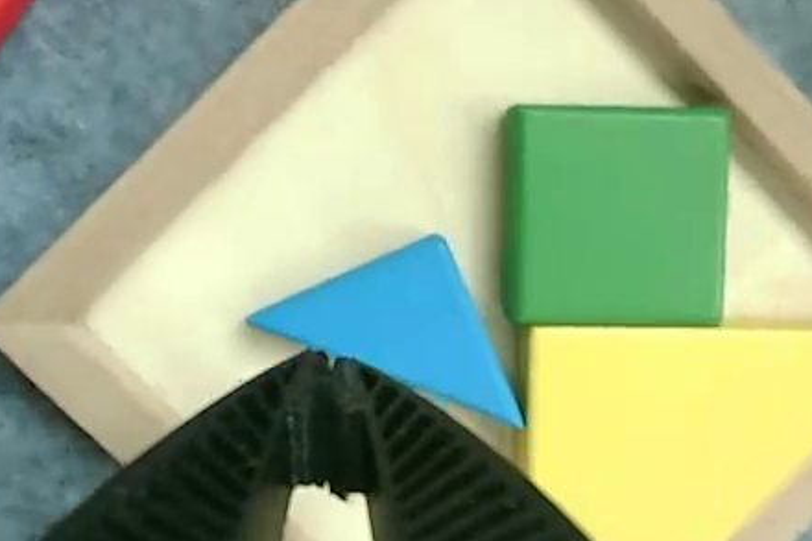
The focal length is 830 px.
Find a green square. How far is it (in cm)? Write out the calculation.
Location: (617, 218)
Edge pixels: (502, 216), (728, 216)
Size in pixels = 728 - 502 = 226 px
True size ≈ 3.6 cm
Depth = focal length × true size / size in pixels = 830 × 3.6 / 226 = 13.2 cm
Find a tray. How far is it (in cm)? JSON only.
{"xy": [259, 82], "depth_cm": 13.1}
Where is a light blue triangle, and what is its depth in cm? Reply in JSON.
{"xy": [397, 320], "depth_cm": 13.5}
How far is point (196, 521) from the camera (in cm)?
8.8
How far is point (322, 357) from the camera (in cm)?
11.6
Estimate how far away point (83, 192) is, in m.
0.139
